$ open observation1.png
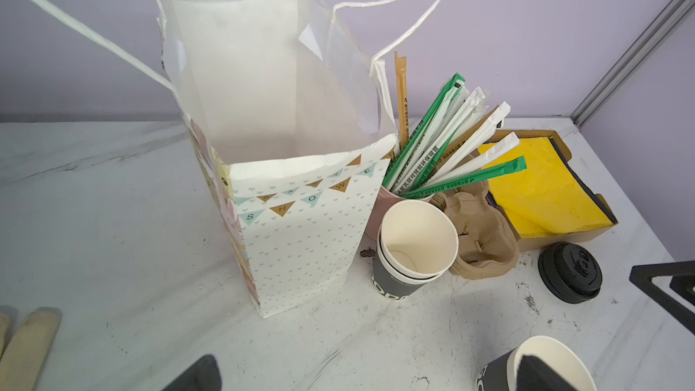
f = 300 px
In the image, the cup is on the right.
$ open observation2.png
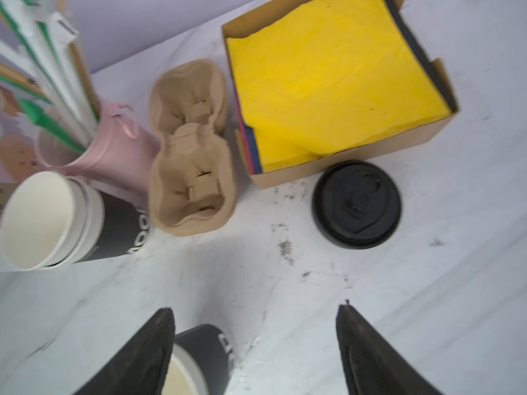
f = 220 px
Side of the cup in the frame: left.
